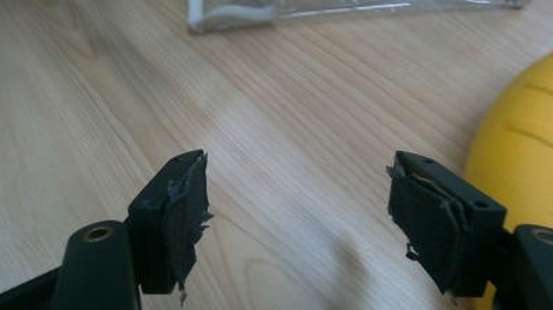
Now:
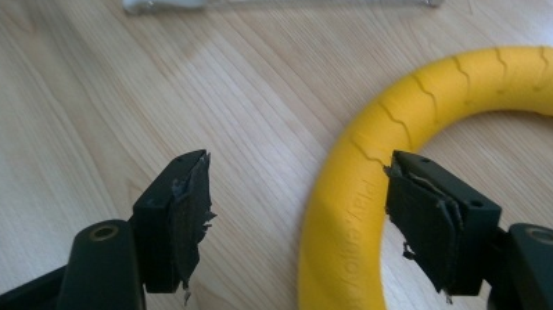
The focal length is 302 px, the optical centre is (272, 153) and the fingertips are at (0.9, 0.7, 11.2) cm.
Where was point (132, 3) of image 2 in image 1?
[198, 21]
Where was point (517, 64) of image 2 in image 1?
out of view
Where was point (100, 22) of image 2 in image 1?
[164, 43]
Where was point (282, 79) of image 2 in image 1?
[374, 85]
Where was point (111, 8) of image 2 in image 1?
[175, 30]
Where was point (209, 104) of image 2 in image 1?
[297, 115]
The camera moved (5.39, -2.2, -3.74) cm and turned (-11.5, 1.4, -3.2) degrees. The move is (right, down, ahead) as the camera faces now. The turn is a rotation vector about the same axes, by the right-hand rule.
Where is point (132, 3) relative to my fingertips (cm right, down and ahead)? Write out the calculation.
In image 1: (198, 21)
Lens distortion: small
Corrected for the turn = (198, 21) rotated by (11.5, -1.4, 3.2) degrees = (191, -65)
Shift in y = -65 - 3 = -68 px
Pixels from centre = -65 - 153 = -218 px
Depth = (focal length * move down - pixels from centre * move ahead) / shift = (302 * (-2.2) - (-218) * (-3.74)) / (-68) = (-664.4 - 815.32) / (-68) = -1479.72 / (-68) = 21.8 cm
Right of the camera = (x - centre x) * depth / focal length = (132 - 272) * 21.8 / 302 = -10.1 cm
Down from the camera = (y - centre y) * depth / focal length = (3 - 153) * 21.8 / 302 = -10.8 cm
Offset = (right, down, depth) - fingertips = (-10.1, -10.8, 21.8) - (0.9, 0.7, 11.2) = (-11.0, -11.5, 10.6) cm
If I closed now, would that point be between the fingertips? no
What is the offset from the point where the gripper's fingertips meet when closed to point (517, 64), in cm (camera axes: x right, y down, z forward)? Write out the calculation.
In image 1: out of view, so can't triangulate
Depth by eye ~ 17.8 cm
Right of the camera ~ 14.6 cm
Down from the camera ~ -5.3 cm
Offset = (right, down, depth) - fingertips = (14.6, -5.3, 17.8) - (0.9, 0.7, 11.2) = (13.7, -6.0, 6.6) cm
If I closed now, would that point be between the fingertips? no
